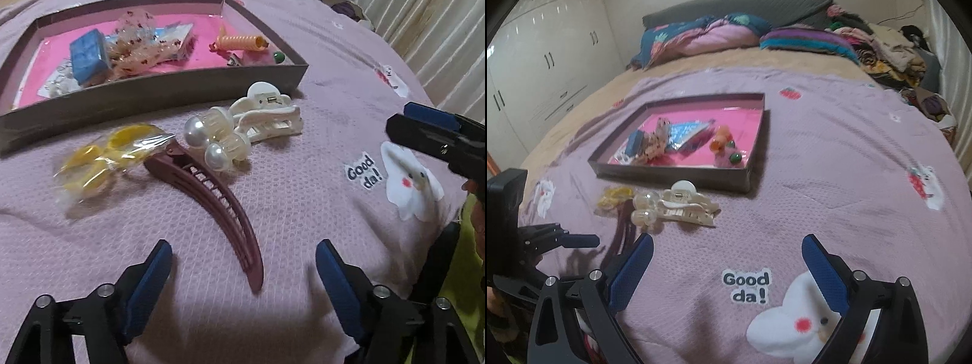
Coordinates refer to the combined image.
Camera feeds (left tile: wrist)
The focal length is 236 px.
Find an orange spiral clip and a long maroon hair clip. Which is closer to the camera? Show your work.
Orange spiral clip: at (243, 43), depth ≈ 20.5 cm
Long maroon hair clip: at (212, 201), depth ≈ 13.0 cm
Comparison: 13.0 < 20.5
Closer: long maroon hair clip
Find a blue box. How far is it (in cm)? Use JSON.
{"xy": [88, 56], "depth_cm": 13.6}
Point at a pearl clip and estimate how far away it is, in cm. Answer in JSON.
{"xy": [216, 138], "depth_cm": 14.8}
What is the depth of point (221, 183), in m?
0.13
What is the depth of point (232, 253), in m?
0.14
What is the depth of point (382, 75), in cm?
37.0
